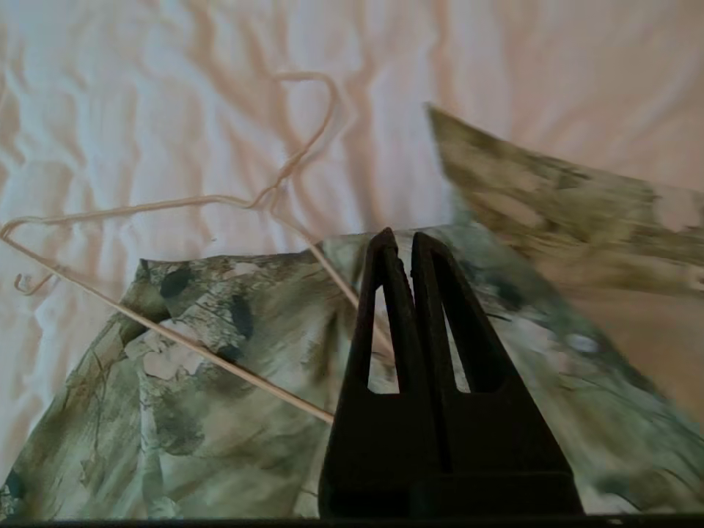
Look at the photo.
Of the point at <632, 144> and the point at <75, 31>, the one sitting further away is the point at <75, 31>.
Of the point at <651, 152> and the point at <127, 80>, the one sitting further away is the point at <127, 80>.
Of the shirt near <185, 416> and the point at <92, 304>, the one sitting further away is the point at <92, 304>.
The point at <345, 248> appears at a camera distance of 321 millimeters.
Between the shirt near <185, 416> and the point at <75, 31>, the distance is 368 millimeters.
